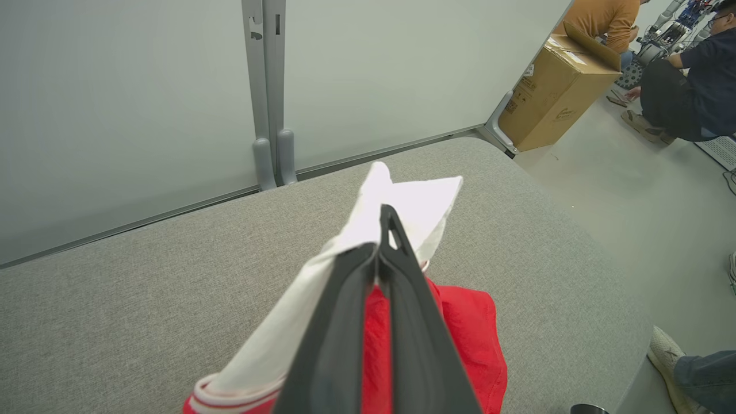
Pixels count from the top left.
Operator: which of the spot at column 408, row 94 and the spot at column 271, row 102 does the camera see from farther away
(A) the spot at column 408, row 94
(B) the spot at column 271, row 102
Robot: (A)
Operator: Estimate the camera's range to the spot at column 651, row 163.
(A) 0.236 metres
(B) 1.297 metres
(C) 0.417 metres
(D) 0.735 metres
Robot: (B)
Operator: Between the spot at column 651, row 163 and the spot at column 408, row 94, how far is it?
(A) 1.984 metres
(B) 1.394 metres
(C) 0.979 metres
(D) 0.688 metres
Robot: (B)
